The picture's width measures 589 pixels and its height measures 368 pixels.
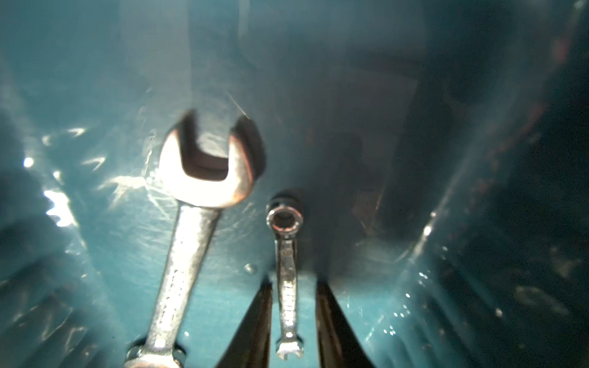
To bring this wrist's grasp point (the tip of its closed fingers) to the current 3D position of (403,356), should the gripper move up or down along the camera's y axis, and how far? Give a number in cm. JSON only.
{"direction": "down", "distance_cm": 1.8}

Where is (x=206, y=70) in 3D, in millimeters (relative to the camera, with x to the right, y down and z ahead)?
(-22, -27, 53)

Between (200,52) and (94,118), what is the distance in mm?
37

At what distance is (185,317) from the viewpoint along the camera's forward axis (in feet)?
0.336

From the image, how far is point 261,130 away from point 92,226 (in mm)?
73

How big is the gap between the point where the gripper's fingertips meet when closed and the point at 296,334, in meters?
0.021

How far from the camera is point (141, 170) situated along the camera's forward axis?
6.6cm

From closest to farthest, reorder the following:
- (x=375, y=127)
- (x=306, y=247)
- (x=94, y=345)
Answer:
(x=375, y=127), (x=306, y=247), (x=94, y=345)

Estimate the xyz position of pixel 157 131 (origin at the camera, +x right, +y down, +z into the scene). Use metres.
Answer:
(-0.039, -0.014, 0.061)

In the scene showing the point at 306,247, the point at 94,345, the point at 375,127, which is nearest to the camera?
the point at 375,127

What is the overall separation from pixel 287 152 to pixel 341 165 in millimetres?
18

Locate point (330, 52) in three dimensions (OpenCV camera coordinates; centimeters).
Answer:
(1.0, -3.0, 5.2)

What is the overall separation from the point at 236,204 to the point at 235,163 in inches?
0.59

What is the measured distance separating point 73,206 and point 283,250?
0.247ft

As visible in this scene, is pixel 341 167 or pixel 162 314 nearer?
pixel 341 167

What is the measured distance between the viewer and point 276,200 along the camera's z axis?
71 mm

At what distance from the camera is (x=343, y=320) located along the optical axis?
7.2 cm

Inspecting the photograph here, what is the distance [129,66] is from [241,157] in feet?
0.114

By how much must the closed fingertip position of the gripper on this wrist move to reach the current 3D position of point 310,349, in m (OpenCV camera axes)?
(0.010, 0.036, 0.019)

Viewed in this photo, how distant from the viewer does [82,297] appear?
0.298ft

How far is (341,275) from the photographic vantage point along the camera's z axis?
89mm

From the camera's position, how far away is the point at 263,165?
66mm

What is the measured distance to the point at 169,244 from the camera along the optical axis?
80mm

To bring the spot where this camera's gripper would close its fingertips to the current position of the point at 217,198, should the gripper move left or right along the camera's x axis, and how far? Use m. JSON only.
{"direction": "left", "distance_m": 0.025}

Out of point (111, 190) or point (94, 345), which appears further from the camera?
point (94, 345)

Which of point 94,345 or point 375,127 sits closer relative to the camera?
point 375,127

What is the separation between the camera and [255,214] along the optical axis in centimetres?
7.4
